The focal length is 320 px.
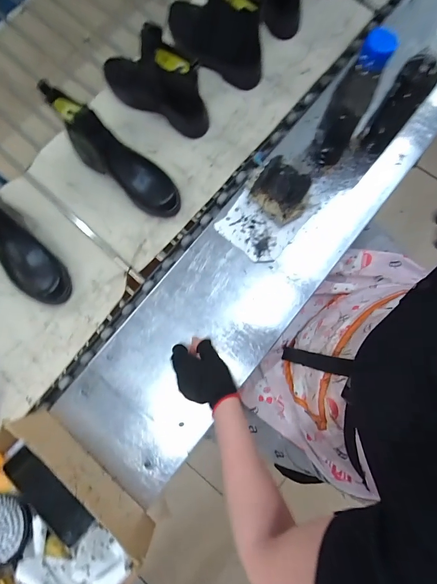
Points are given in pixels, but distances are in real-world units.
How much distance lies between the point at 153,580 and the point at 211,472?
399mm

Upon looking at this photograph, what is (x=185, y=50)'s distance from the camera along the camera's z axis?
2.116 ft

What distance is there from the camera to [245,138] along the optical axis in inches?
26.17

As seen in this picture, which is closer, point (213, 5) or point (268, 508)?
point (268, 508)

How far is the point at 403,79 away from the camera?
49.0 cm

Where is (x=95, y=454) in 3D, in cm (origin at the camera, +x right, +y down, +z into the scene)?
(-20.5, 27.2, 52.6)

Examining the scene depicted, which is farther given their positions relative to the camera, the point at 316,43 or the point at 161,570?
the point at 161,570

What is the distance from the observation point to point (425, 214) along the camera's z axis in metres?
1.362

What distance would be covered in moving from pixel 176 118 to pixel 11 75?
0.419 meters

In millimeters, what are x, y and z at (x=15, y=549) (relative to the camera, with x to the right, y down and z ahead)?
(-274, 348, 426)

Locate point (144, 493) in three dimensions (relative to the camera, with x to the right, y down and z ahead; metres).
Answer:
(-0.122, 0.332, 0.519)

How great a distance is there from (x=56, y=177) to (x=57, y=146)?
0.067 m

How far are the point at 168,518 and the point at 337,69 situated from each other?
58.59 inches

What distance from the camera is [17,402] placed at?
568mm

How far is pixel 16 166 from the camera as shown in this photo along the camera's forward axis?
766mm

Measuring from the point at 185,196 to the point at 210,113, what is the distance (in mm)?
183

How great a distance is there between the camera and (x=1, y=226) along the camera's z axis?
524mm

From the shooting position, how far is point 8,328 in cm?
59.2

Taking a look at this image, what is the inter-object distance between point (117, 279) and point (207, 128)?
1.170ft

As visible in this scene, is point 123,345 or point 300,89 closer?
point 123,345

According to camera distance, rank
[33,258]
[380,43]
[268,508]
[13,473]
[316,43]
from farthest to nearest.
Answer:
1. [316,43]
2. [33,258]
3. [13,473]
4. [380,43]
5. [268,508]

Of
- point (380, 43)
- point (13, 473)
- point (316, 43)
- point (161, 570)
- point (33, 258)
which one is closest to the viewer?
point (380, 43)

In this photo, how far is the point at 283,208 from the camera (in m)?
0.534
